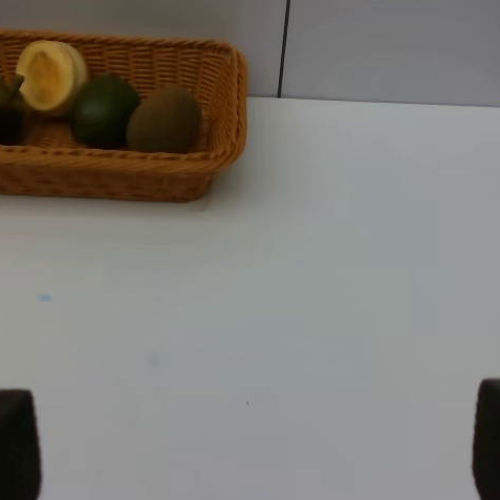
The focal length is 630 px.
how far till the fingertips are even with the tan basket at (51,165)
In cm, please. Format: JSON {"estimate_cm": 37.3}
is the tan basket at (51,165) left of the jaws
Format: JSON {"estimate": true}
